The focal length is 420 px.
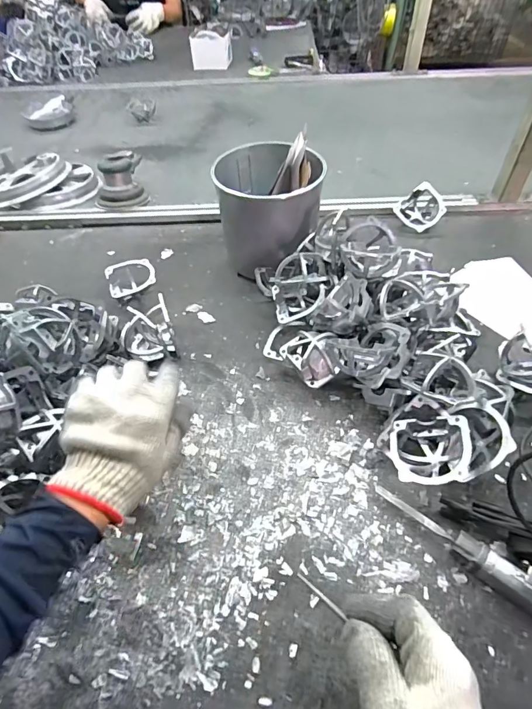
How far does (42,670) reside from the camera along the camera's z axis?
39.2 cm

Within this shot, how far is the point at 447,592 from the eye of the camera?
0.424 metres

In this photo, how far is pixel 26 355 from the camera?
18.91 inches

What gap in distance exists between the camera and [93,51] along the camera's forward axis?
1603 mm

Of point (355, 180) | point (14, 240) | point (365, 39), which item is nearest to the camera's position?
point (14, 240)

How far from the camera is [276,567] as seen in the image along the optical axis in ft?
1.453

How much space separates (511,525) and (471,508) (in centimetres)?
4.1

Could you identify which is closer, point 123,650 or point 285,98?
point 123,650

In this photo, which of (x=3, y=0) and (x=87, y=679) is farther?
(x=3, y=0)

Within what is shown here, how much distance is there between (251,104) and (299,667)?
1.426 meters

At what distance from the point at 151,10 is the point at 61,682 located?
8.075ft

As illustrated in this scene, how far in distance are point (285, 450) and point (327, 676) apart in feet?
0.759

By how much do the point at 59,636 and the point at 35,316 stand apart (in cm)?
35.0

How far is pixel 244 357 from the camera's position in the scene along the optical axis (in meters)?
0.639

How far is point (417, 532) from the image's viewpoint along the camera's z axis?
0.462 metres

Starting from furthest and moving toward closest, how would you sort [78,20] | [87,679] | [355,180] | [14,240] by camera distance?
[78,20]
[355,180]
[14,240]
[87,679]

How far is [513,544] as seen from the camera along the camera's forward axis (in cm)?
44.5

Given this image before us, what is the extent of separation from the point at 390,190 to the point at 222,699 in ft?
3.137

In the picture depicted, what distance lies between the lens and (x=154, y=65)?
1622mm

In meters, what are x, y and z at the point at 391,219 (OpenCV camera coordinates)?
(0.257, -0.276, 0.849)

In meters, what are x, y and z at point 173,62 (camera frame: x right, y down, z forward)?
(-0.357, -1.133, 1.615)

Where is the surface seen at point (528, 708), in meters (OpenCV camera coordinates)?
(0.229, 0.309, 0.363)

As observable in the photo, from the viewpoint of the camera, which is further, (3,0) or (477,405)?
(3,0)
